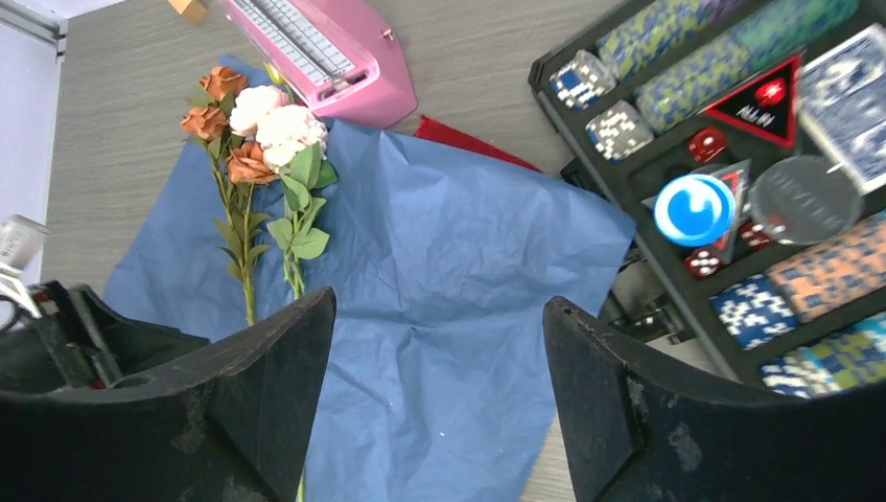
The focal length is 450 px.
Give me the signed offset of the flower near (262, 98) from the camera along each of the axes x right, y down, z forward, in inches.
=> (-7.6, -6.4, 18.7)
